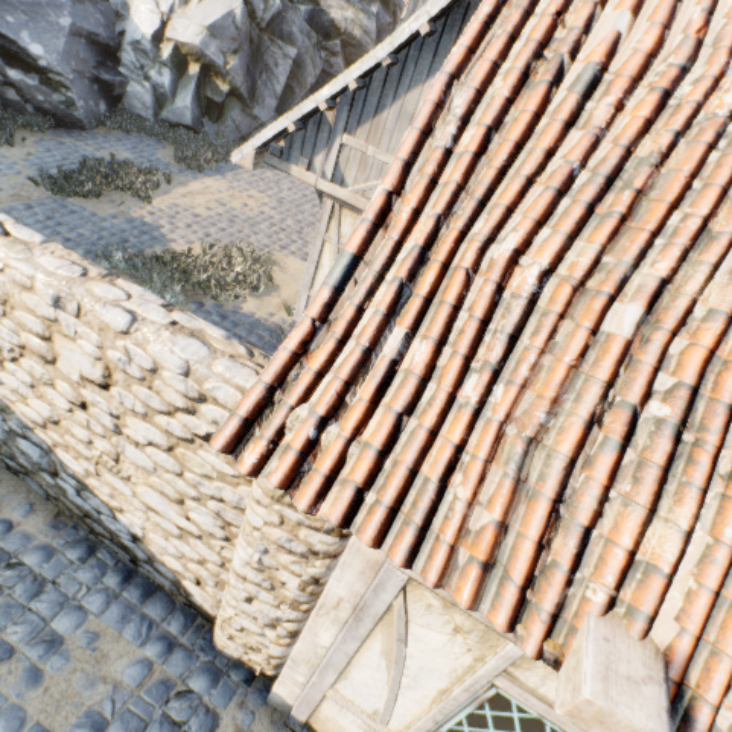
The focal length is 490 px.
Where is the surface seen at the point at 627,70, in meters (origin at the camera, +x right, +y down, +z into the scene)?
(1.56, -1.76, 2.86)

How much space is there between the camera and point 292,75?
48.6 ft

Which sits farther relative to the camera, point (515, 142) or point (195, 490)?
point (195, 490)

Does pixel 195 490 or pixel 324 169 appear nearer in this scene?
pixel 195 490

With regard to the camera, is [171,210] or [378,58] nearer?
[378,58]

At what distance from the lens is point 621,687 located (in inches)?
84.8

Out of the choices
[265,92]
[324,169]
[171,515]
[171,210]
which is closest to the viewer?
[171,515]

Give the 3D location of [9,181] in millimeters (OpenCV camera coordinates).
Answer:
(-7020, -3636, 9417)

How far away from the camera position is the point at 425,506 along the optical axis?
250cm

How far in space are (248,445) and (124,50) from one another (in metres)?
15.2

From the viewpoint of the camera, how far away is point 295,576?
3.45 m

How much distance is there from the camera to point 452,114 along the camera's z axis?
2.94 metres

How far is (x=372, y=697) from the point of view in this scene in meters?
3.51

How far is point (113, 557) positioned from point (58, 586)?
19.5 inches

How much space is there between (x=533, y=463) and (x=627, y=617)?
822 millimetres

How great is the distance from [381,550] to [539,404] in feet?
3.66

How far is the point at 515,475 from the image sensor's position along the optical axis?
8.17 feet

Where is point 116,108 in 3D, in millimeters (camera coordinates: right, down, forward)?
(-6953, -7170, 13261)

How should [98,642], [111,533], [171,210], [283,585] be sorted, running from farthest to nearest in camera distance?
[171,210]
[111,533]
[98,642]
[283,585]

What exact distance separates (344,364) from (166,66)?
14.4 metres

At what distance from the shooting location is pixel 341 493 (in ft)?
8.42

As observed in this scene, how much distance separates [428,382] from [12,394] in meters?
3.89

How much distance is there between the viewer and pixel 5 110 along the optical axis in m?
11.2
